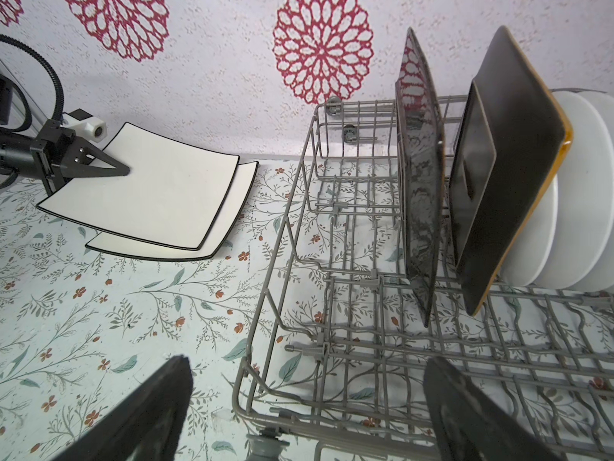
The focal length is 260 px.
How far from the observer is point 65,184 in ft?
1.275

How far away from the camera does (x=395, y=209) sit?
39.8 cm

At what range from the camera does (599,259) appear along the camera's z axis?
203mm

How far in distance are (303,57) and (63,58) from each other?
0.521 metres

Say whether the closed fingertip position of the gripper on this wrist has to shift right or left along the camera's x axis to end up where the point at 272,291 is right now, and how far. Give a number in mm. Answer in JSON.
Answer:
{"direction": "left", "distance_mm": 44}

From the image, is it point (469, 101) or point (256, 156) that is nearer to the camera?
point (469, 101)

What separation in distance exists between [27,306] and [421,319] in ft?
1.709

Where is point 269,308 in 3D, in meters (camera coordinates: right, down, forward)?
(-0.046, 0.090, 0.321)

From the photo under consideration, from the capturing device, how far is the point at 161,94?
1.795 feet

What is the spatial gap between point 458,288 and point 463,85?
0.317 m

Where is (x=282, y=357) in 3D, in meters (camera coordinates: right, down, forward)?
(-0.027, 0.129, 0.283)

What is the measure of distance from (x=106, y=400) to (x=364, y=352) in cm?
27.6

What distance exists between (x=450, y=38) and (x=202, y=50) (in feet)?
1.375

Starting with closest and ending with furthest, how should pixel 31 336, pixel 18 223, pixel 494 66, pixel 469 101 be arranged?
pixel 494 66, pixel 469 101, pixel 31 336, pixel 18 223

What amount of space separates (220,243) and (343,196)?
209 millimetres

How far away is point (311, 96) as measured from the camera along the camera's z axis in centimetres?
48.3

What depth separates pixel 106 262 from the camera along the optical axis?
1.316 ft

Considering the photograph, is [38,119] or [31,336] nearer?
[31,336]

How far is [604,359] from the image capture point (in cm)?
23.6

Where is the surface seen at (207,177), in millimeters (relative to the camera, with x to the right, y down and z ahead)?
(-177, -89, 459)

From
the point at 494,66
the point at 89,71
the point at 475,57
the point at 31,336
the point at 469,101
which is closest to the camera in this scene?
the point at 494,66

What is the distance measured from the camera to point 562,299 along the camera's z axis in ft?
0.912

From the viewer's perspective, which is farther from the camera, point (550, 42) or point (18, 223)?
point (18, 223)

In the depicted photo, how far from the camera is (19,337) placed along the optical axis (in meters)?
0.336

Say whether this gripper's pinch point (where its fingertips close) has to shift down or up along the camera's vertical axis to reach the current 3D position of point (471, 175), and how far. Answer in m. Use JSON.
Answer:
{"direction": "up", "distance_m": 0.098}

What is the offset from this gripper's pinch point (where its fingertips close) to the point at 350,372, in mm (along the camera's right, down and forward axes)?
(45, 86, 169)

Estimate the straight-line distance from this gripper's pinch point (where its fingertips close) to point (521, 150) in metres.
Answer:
0.182
